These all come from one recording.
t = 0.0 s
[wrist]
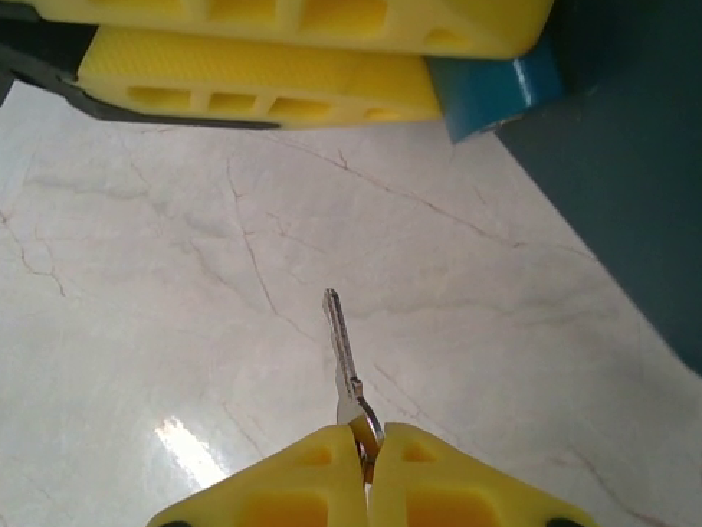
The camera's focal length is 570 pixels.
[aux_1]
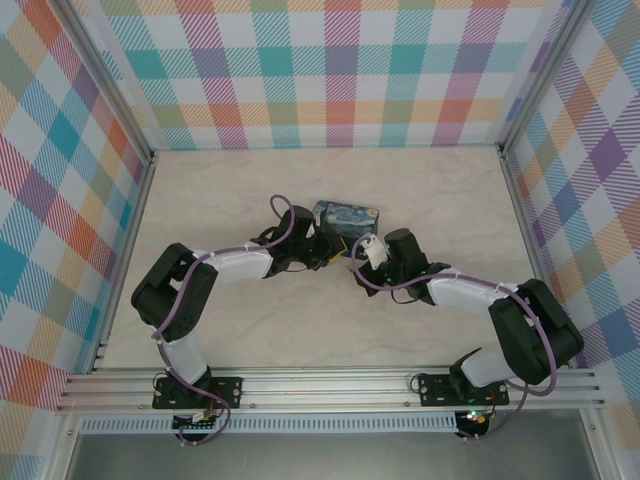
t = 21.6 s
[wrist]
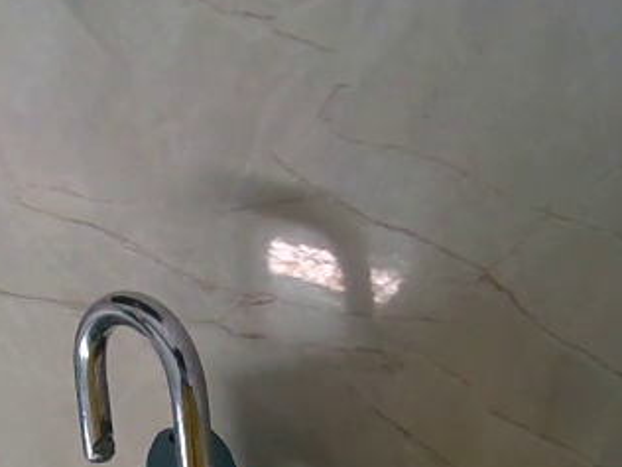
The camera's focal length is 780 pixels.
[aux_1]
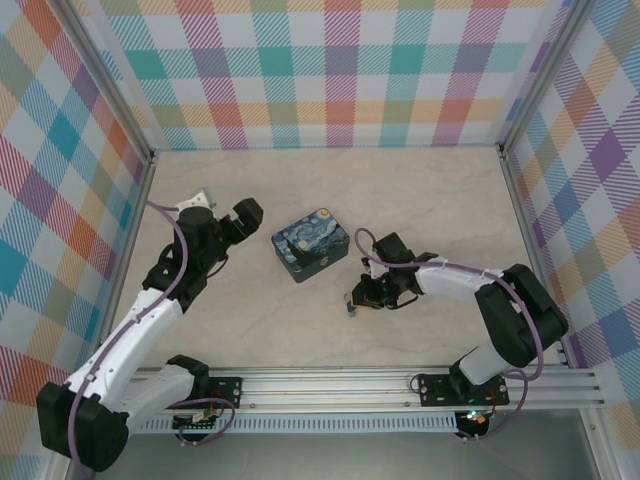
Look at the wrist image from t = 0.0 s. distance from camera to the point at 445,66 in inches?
Around 3.5 inches

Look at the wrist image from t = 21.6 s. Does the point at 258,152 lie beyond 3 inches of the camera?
Yes

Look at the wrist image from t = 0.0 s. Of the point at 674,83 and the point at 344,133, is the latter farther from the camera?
Yes

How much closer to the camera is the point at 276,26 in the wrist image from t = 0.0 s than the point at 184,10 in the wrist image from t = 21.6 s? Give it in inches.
1.1 inches

